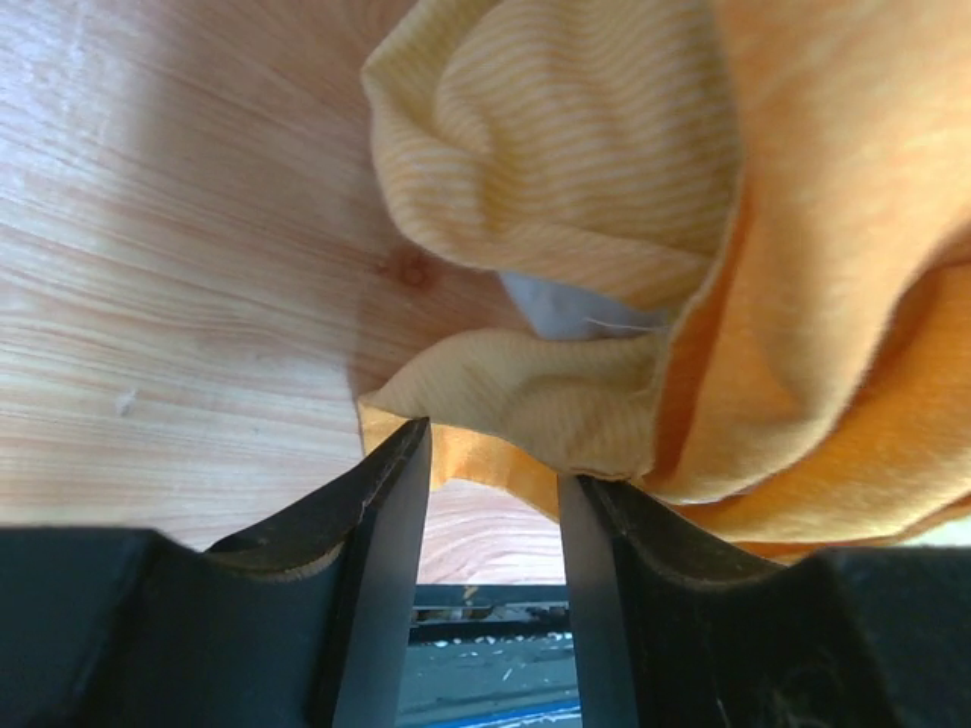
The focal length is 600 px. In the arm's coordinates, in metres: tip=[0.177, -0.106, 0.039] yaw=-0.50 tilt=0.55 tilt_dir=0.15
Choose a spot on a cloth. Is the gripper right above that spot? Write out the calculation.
Cloth: pixel (756, 105)
Spot straight below the gripper: (441, 374)
Error right in the picture ≈ 0.014 m
Error up in the picture ≈ 0.084 m
Picture right, in the arm's axes = (cos(yaw), sin(yaw)) = (cos(-0.50), sin(-0.50)) = (0.878, -0.479)
Picture up, in the arm's axes = (-sin(yaw), cos(yaw)) = (0.479, 0.878)
Move = error right * picture right + error up * picture up = 0.014 * (0.878, -0.479) + 0.084 * (0.479, 0.878) = (0.053, 0.067) m
New position = tip + move = (0.177, -0.106) + (0.053, 0.067) = (0.230, -0.039) m
Length of the move = sqrt(0.053^2 + 0.067^2) = 0.085 m
Lined up (within 0.02 m)? 0.085 >= 0.02, so no
